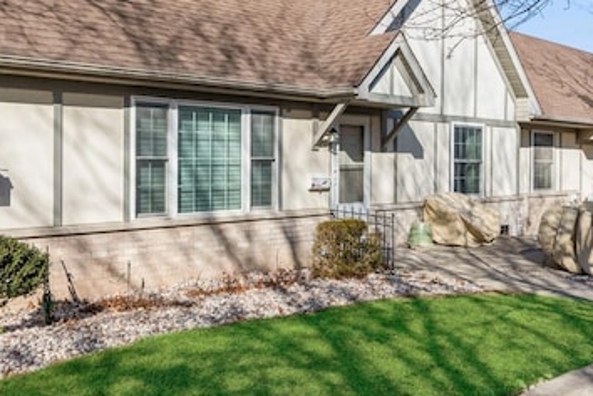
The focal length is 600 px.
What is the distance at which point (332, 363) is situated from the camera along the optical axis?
643cm

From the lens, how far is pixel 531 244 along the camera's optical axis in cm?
1557

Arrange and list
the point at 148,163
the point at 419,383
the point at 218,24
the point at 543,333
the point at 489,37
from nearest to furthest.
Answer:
the point at 419,383, the point at 543,333, the point at 148,163, the point at 218,24, the point at 489,37

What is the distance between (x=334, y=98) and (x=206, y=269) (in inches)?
155

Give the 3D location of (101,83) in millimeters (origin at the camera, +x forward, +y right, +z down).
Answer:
(8726, -2925, -1719)

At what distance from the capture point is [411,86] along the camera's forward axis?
12128mm

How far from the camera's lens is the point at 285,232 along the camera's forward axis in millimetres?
11451

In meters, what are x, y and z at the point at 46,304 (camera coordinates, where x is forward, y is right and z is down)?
(7.54, -3.21, 1.36)

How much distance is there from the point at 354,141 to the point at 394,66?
6.41ft

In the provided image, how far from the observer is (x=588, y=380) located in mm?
6237

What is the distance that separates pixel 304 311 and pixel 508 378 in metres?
3.14

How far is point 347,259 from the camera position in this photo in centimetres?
1090

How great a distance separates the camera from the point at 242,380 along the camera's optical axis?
5.87 metres

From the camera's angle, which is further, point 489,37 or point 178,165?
point 489,37

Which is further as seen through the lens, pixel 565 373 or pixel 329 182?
pixel 329 182

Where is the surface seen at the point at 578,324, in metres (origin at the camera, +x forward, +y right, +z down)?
(8.18, 3.65, 1.63)

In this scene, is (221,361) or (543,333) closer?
(221,361)

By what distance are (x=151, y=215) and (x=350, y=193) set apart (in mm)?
4974

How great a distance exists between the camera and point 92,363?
626 centimetres

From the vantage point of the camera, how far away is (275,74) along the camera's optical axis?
35.8 feet

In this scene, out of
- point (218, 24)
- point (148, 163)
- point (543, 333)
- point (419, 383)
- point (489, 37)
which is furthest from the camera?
point (489, 37)

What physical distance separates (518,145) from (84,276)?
13.3 m

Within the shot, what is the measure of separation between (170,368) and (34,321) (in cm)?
273
